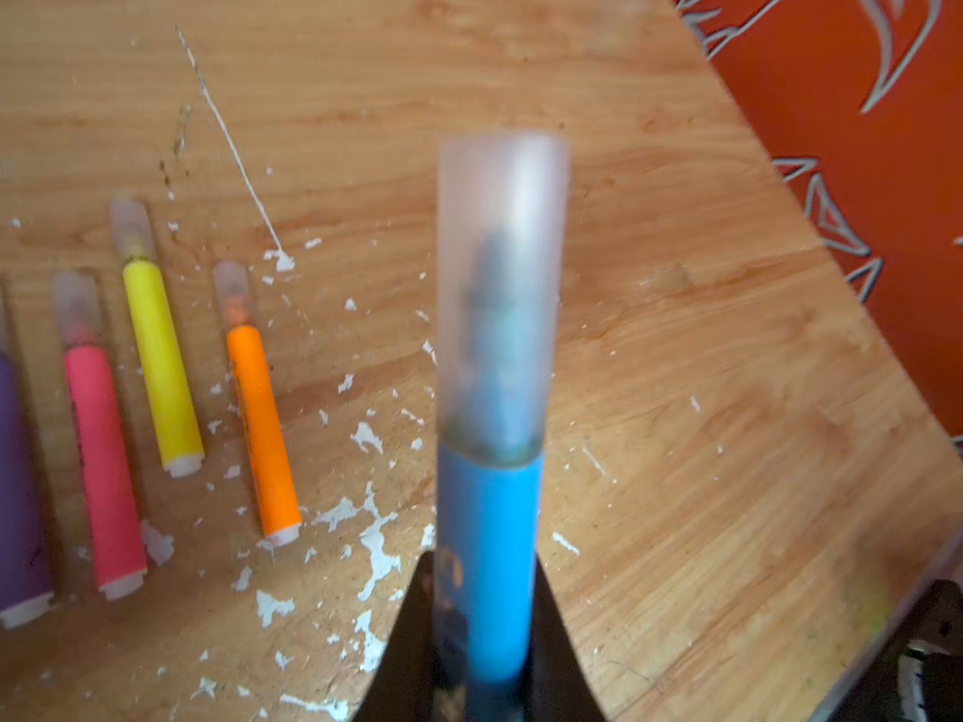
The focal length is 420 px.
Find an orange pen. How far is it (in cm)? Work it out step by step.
Location: (247, 357)
Endpoints: (227, 260), (286, 544)
Size in pixels = √((286 - 227)² + (544 - 260)²) = 290 px
True size ≈ 13.6 cm
Distance = focal length × true size / size in pixels = 420 × 13.6 / 290 = 19.7 cm
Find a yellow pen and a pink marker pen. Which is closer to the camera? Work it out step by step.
Yellow pen: at (177, 430), depth ≈ 18.7 cm
Pink marker pen: at (118, 552), depth ≈ 16.6 cm
Compare the depths: 16.6 < 18.7
Closer: pink marker pen
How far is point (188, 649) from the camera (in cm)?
17.1
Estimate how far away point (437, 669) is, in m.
0.07
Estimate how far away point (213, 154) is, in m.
0.25
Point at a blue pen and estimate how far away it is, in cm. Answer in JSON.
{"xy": [505, 175], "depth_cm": 4.3}
